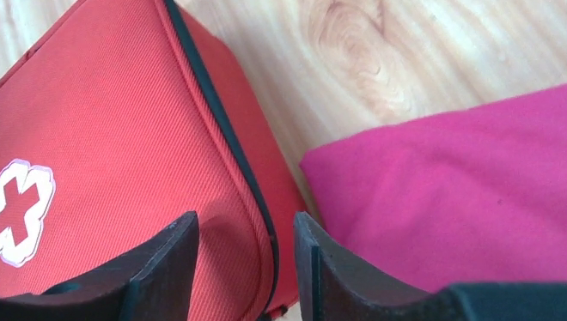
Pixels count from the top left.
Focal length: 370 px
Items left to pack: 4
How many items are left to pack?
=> 4 items
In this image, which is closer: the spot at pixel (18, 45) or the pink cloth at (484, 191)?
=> Should be the pink cloth at (484, 191).
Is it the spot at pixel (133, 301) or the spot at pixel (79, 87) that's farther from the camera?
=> That's the spot at pixel (79, 87).
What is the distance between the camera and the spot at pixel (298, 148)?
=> It's about 10.0 inches away.
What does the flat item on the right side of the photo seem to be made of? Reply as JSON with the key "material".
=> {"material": "fabric"}
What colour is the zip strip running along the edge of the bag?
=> The zip strip is black.
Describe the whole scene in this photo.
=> A red zipped case with a white emblem bearing a red cross sits on a pale surface with a wood-like grain. A magenta cloth lies to its right. Two dark gripper fingers reach in from the bottom of the view, on either side of the case's edge.
